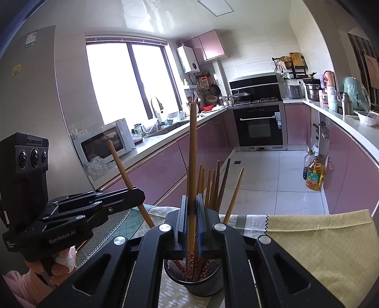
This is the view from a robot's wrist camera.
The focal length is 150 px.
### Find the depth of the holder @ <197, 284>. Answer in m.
0.135

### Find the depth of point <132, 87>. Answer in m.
1.513

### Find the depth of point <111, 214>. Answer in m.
0.116

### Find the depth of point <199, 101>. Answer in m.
2.312

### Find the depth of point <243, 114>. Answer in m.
2.029

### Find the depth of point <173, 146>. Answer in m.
1.146

